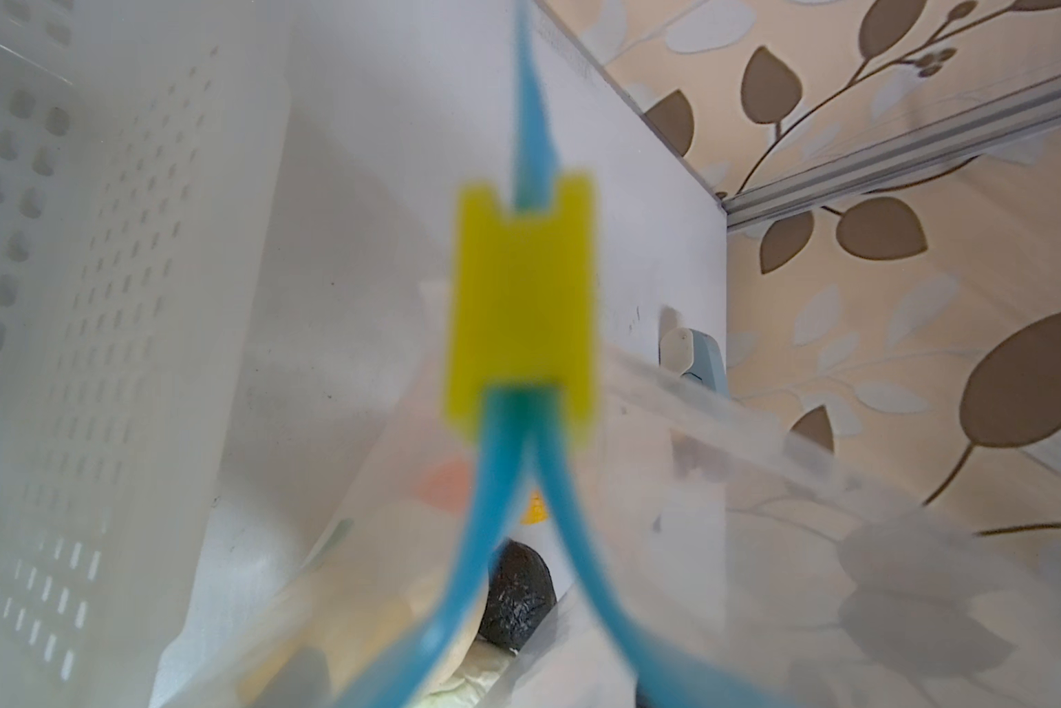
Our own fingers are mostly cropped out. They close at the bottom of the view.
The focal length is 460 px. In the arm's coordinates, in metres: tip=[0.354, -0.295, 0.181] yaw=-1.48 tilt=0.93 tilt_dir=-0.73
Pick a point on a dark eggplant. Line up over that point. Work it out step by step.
Dark eggplant: at (517, 604)
Where the gripper would land: (228, 566)
Error right in the picture ~ 0.135 m
Error up in the picture ~ -0.031 m
Picture right, in the arm's axes = (cos(yaw), sin(yaw)) = (cos(-1.48), sin(-1.48)) = (0.091, -0.996)
Picture up, in the arm's axes = (-sin(yaw), cos(yaw)) = (0.996, 0.091)
Move = error right * picture right + error up * picture up = 0.135 * (0.091, -0.996) + (-0.031) * (0.996, 0.091) = (-0.019, -0.137) m
Goal = tip + move = (0.354, -0.295) + (-0.019, -0.137) = (0.335, -0.432) m
Length of the move = sqrt((-0.019)**2 + (-0.137)**2) = 0.138 m
Lined up before moving (within 0.02 m)? 0.138 >= 0.02, so no
